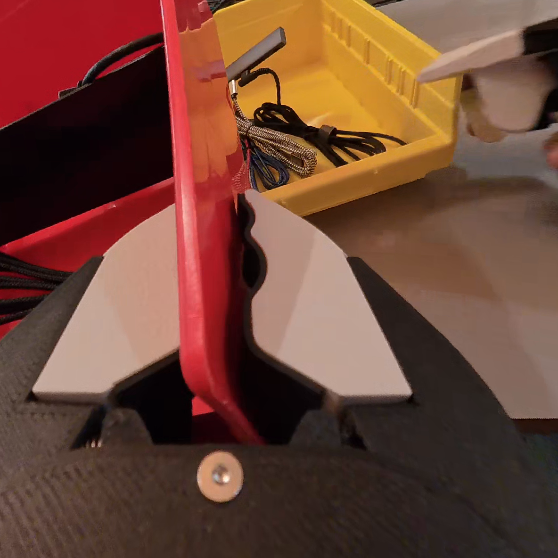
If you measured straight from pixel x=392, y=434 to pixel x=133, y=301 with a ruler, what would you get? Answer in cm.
About 5.3 centimeters

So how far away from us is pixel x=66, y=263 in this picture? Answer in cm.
About 21.8 centimeters

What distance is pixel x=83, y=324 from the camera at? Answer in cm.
About 7.4 centimeters

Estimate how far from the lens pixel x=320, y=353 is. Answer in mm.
About 75 millimeters

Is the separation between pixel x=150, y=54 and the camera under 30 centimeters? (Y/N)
Y

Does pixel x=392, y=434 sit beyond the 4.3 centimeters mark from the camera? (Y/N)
Y

